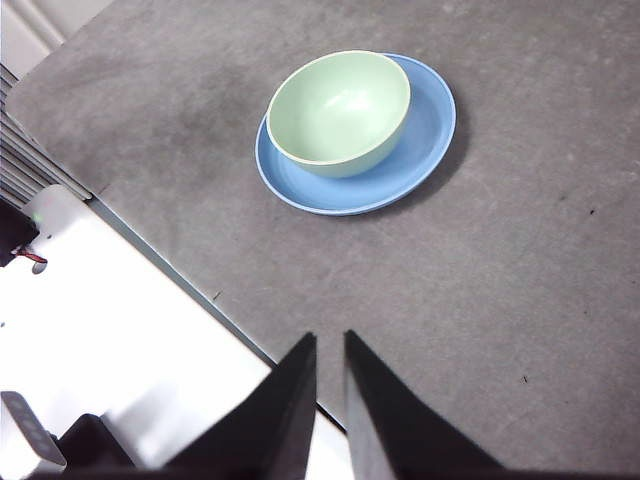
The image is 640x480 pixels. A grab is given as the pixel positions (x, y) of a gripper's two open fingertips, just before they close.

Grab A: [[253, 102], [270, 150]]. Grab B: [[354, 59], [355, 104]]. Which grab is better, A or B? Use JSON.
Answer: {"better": "B", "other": "finger_hits_object"}

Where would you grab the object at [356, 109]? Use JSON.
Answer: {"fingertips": [[263, 161], [339, 142]]}

